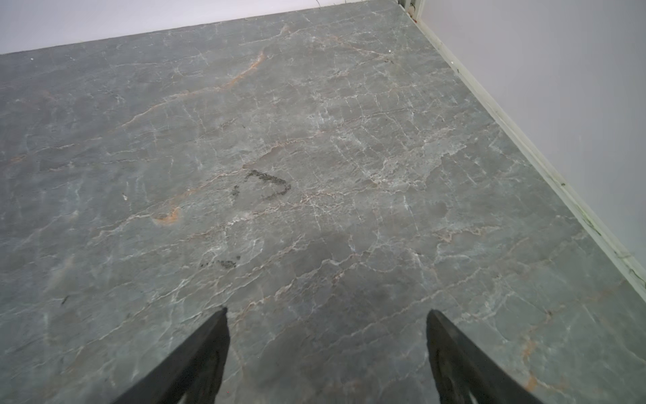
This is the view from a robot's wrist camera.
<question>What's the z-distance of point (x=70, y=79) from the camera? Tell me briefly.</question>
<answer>Roughly 10.9 inches.</answer>
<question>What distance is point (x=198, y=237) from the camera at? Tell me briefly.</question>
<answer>About 6.7 inches from the camera.</answer>
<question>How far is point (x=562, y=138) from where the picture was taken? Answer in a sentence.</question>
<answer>I'd say 8.9 inches.</answer>
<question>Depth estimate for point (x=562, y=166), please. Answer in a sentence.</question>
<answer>The camera is 9.0 inches from point (x=562, y=166).</answer>
